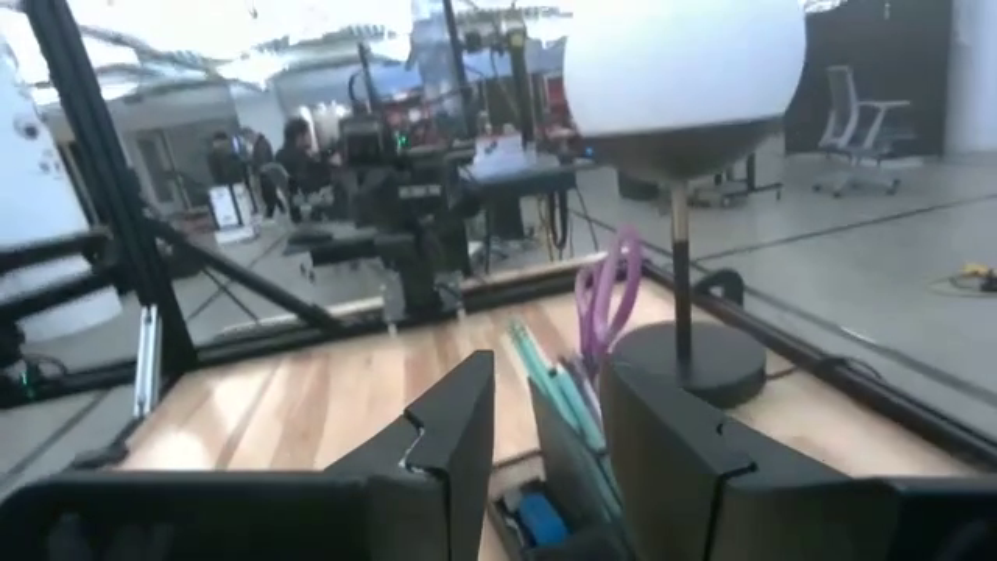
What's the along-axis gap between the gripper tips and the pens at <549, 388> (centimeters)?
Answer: 20.5cm
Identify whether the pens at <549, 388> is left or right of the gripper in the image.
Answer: Right
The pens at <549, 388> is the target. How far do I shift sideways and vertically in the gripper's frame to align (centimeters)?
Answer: Right 2.3cm, down 13.4cm
